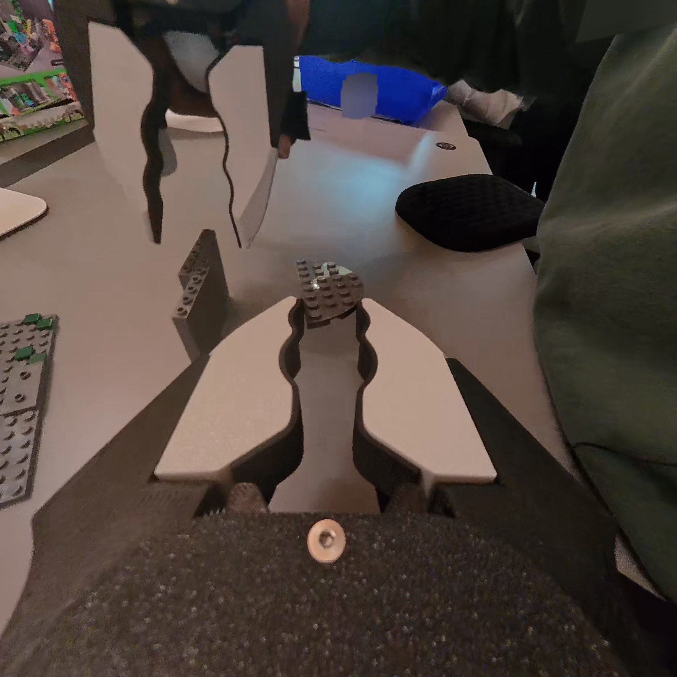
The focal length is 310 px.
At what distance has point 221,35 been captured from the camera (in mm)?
135

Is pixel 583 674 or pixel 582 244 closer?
pixel 583 674

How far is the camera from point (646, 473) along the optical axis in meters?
0.160

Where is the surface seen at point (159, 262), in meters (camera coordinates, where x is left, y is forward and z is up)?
(0.159, 0.271, 0.068)

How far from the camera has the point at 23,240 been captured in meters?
0.272

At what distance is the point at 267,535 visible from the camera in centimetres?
5.1

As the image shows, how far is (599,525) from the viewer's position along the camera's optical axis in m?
0.169

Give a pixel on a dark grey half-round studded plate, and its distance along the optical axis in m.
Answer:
(328, 290), 0.148 m

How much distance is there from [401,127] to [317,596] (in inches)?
27.97

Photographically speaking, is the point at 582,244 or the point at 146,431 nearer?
the point at 146,431

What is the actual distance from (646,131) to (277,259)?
0.882ft

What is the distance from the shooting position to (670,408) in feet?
0.514

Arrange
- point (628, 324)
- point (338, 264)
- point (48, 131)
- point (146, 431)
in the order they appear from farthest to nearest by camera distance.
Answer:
point (48, 131)
point (338, 264)
point (628, 324)
point (146, 431)

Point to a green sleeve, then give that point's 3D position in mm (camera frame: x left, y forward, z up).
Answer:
[626, 274], at (-169, 187, 38)

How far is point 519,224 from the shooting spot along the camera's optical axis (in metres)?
0.341

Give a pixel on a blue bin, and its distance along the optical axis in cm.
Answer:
(402,95), 58.4 cm

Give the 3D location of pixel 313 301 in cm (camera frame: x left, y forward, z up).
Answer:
(1.1, 14.1, 1.7)

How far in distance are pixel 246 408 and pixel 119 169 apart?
0.495 ft

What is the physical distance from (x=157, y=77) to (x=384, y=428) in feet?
0.595

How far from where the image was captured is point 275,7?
131 millimetres
